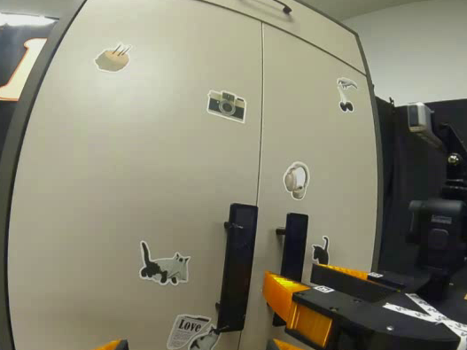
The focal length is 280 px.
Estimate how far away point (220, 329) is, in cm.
26.0
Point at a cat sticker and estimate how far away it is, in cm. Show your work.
Position in the image: (163, 270)
Edge pixels: (141, 259), (187, 274)
Size in the image = sqrt((187 - 141)^2 + (274 - 259)^2) = 48 px
Actual size: about 4.9 cm
Depth = focal length * actual size / size in the image = 280 * 4.9 / 48 = 28.6 cm
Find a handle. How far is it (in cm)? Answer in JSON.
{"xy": [242, 213], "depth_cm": 26.6}
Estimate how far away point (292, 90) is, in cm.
33.9
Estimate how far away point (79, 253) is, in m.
0.239
